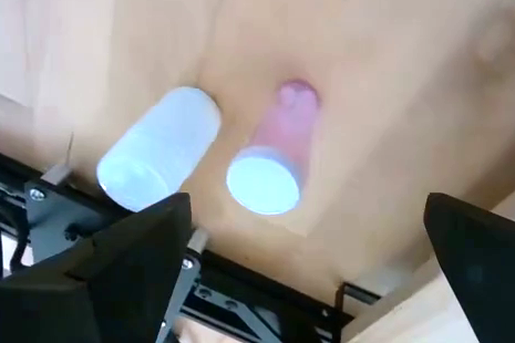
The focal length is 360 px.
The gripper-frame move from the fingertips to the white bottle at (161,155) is 0.056 m left, 0.003 m up and 0.040 m forward.
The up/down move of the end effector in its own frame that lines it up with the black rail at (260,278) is 0.127 m down.
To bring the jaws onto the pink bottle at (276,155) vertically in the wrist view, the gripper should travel 0.013 m up.
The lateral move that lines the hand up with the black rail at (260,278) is 0.020 m left.
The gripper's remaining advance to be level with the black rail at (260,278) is 0.123 m.
